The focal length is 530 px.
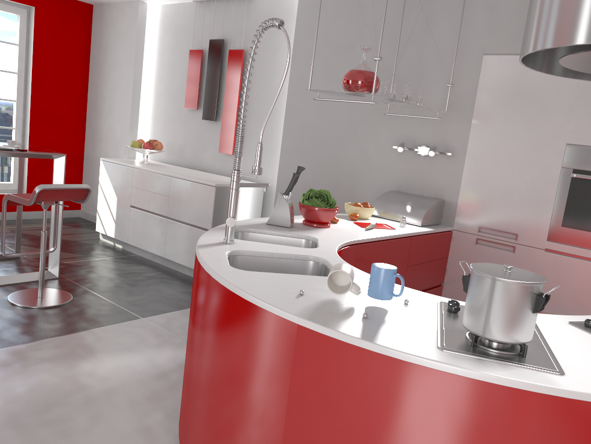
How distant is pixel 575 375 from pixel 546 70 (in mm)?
927

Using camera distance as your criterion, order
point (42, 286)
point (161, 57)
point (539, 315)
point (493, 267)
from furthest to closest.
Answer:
1. point (161, 57)
2. point (42, 286)
3. point (539, 315)
4. point (493, 267)

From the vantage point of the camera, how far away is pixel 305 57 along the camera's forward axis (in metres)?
4.42

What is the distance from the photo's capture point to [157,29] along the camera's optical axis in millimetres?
6000

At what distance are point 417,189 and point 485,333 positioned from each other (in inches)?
101

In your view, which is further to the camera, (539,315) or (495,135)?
(495,135)

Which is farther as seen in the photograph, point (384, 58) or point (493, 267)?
point (384, 58)

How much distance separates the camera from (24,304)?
3626 millimetres

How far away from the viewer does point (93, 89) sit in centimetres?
652

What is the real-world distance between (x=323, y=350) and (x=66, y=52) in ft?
19.9

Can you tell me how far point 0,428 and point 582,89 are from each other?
348 cm

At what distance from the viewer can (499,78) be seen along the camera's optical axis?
3.44 metres

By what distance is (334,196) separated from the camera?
4.30 meters

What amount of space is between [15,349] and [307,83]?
2.88 m

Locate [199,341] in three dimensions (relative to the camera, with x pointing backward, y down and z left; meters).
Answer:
(-1.92, 0.43, 0.34)

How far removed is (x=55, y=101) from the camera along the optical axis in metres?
6.31

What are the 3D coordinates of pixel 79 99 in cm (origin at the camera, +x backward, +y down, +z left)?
(-653, -149, 264)

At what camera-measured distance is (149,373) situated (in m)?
2.91

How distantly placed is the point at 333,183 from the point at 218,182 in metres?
1.05

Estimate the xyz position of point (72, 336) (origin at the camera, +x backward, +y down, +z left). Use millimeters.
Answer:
(-3253, 694, 1361)

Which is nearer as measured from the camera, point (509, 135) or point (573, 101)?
point (573, 101)

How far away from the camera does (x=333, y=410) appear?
1413 millimetres

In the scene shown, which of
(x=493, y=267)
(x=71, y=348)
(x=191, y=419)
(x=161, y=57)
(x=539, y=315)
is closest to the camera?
(x=493, y=267)
